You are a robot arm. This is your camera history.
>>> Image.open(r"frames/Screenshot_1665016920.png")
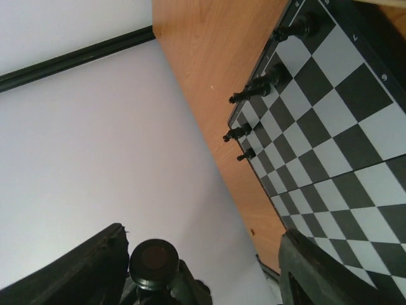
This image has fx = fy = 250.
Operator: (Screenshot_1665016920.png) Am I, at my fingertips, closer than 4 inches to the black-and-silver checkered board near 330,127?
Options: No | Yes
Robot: No
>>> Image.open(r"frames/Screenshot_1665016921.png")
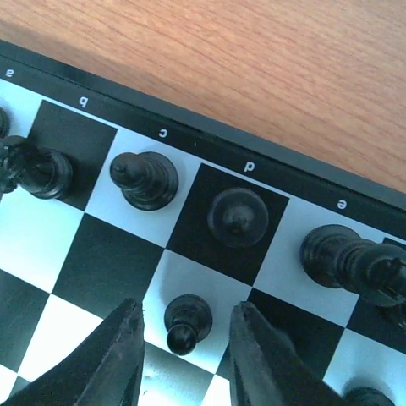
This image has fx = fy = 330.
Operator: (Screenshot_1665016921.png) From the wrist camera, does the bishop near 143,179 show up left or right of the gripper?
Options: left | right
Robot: left
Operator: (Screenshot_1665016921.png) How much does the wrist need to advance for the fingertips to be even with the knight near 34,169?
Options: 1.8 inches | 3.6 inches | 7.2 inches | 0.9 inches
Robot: 0.9 inches
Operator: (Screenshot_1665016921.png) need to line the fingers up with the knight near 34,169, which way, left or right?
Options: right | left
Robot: left
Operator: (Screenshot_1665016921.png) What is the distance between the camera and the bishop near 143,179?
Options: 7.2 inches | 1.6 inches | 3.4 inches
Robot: 3.4 inches
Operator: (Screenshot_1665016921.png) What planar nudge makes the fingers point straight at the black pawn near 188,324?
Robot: left 0.0 inches, down 0.2 inches
